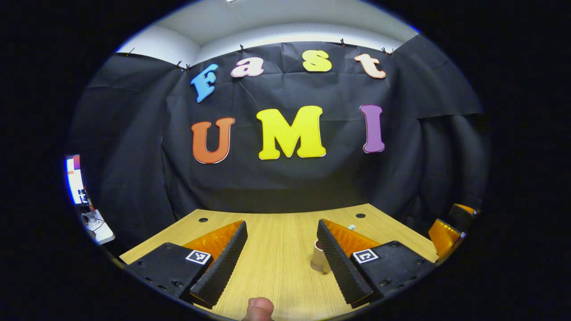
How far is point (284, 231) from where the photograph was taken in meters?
0.453

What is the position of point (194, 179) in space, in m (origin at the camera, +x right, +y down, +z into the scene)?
(-0.433, 0.083, 0.589)

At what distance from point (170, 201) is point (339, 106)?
0.993 m

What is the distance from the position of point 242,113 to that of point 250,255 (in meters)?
0.599

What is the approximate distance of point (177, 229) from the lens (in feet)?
1.318

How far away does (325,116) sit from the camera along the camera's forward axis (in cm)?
51.1

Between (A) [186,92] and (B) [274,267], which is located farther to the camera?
(A) [186,92]

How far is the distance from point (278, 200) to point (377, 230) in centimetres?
41.9

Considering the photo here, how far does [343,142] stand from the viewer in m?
0.526

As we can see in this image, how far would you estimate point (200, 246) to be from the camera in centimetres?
7.8

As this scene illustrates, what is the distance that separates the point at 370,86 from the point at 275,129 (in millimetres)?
481

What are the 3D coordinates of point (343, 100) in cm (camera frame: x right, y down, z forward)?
(23.8, -29.2, 48.7)

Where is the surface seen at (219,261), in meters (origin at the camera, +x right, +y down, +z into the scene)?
(-0.042, 0.072, 0.064)

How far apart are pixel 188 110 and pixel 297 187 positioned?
66.8 centimetres

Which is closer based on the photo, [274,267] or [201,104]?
[274,267]

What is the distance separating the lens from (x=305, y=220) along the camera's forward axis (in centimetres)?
52.3

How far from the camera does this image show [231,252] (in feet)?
0.284

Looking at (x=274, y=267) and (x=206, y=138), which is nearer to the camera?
(x=274, y=267)

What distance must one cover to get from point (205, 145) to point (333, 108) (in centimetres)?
57.7

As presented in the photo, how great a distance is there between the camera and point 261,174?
0.567 metres

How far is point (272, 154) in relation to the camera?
548 mm
